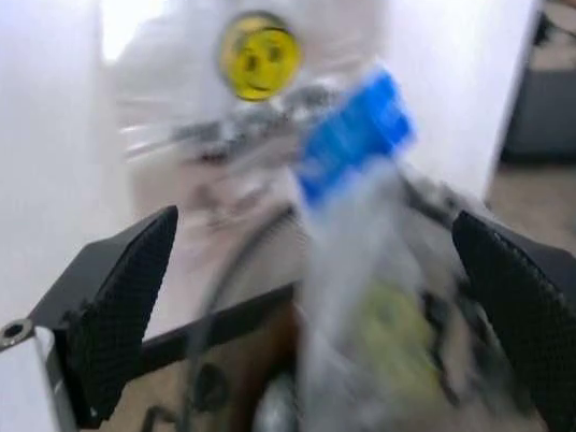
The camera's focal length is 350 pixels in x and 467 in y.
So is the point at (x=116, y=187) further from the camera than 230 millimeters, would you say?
Yep

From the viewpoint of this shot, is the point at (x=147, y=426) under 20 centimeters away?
Nope

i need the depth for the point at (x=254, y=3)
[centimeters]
~39.6 centimeters

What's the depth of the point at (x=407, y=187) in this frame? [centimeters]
~23.9 centimeters

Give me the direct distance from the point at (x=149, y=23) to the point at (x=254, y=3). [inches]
~4.8 inches

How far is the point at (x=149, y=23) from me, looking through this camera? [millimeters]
~329 millimeters

